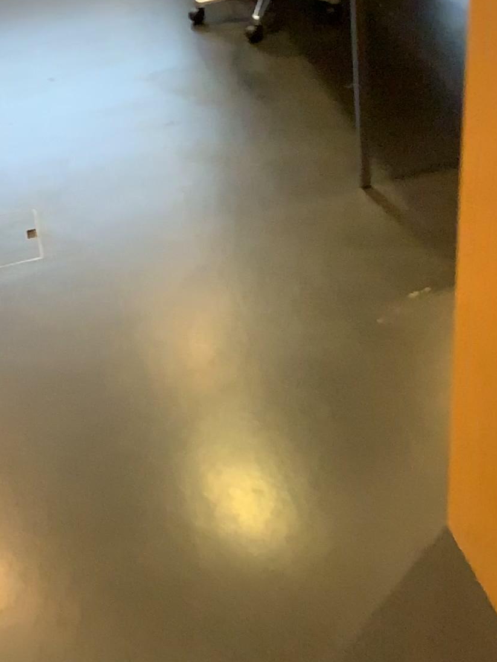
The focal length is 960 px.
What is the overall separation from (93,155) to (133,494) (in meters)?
1.49

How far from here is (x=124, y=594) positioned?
5.57 ft

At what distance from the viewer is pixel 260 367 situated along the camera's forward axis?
2153mm

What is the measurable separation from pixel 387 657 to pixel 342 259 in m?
1.17

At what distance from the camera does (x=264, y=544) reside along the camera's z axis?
1.76m

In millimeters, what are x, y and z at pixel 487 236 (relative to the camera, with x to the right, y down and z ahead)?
(312, -124, 1256)

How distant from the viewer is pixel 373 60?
343 centimetres

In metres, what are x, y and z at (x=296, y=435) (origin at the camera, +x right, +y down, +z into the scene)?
(0.10, 0.22, 1.97)

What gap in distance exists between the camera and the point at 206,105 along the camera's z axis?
129 inches

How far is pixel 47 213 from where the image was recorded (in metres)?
2.80

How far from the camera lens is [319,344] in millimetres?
2196

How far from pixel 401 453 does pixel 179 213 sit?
1126 millimetres

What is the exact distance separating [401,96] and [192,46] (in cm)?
96

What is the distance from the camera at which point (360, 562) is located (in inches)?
67.2

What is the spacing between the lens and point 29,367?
88.3 inches

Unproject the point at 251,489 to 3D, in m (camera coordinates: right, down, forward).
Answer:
(0.01, 0.31, 1.87)
